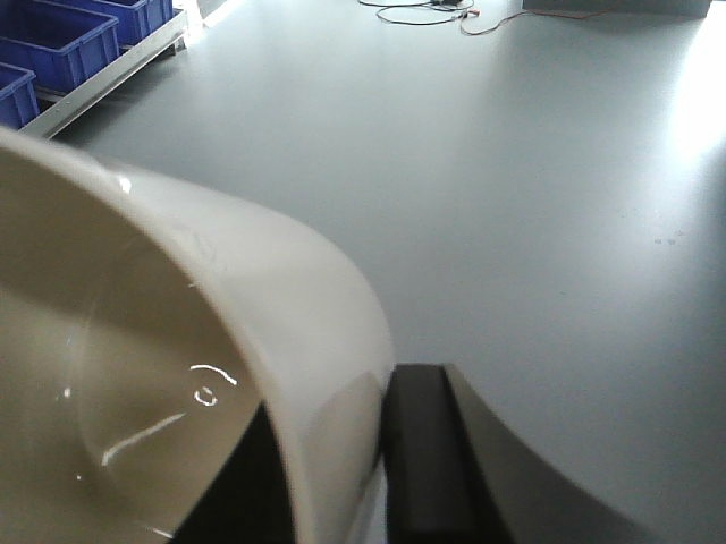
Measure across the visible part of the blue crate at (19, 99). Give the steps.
Physical size ~ 18.8 cm
Edges: (19, 68), (19, 127)
Size in the image = 127 - 68 = 59 px
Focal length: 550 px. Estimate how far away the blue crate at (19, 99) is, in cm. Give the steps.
Distance from the camera = focal length * physical size / size in the image = 550 * 18.8 / 59 = 175.3 cm
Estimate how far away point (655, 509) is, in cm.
104.3
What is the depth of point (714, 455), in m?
1.11
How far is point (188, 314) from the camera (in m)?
0.17
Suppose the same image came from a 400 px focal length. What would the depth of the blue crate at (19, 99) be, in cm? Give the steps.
Distance from the camera = focal length * physical size / size in the image = 400 * 18.8 / 59 = 127.5 cm
